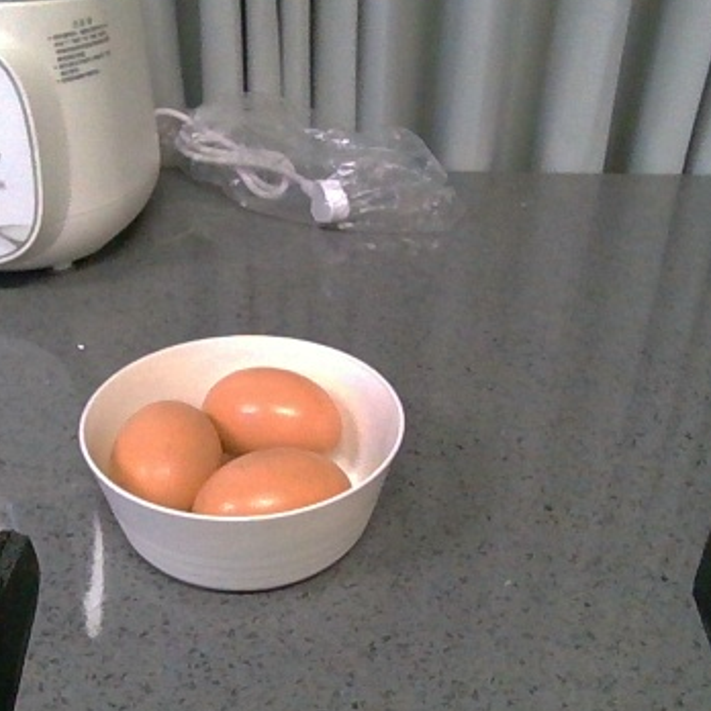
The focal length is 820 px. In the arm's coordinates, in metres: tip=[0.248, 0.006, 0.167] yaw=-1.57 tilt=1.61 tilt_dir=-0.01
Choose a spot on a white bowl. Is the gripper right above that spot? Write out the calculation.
White bowl: pixel (205, 550)
Where the gripper would land: below the picture
Offset right in the picture ~ -0.037 m
Offset up in the picture ~ 0.131 m
Picture right, in the arm's axes = (cos(yaw), sin(yaw)) = (cos(-1.57), sin(-1.57)) = (0.001, -1.000)
Picture up, in the arm's axes = (-sin(yaw), cos(yaw)) = (1.000, 0.001)
Move = offset right * picture right + offset up * picture up = -0.037 * (0.001, -1.000) + 0.131 * (1.000, 0.001) = (0.131, 0.037) m
Goal = tip + move = (0.248, 0.006) + (0.131, 0.037) = (0.379, 0.043) m
Length of the move = sqrt(0.131**2 + 0.037**2) = 0.136 m
Lined up (within 0.02 m)? 0.136 >= 0.02, so no
